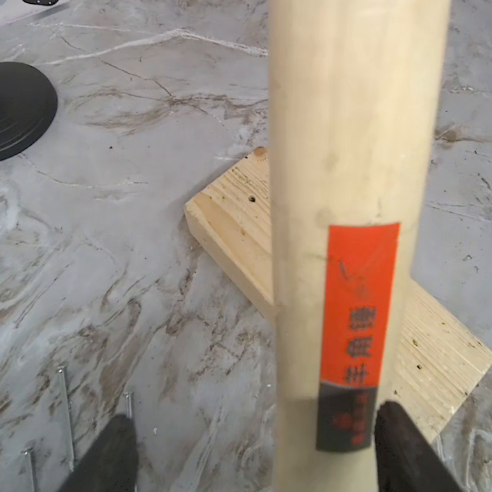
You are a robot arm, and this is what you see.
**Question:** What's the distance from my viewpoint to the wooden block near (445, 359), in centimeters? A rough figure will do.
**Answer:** Approximately 24 centimeters

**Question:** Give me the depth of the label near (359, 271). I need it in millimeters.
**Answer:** Approximately 87 millimeters

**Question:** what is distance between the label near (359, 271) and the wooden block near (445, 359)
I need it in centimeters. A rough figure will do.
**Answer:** Approximately 20 centimeters

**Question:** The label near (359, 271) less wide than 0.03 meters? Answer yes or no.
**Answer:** Yes

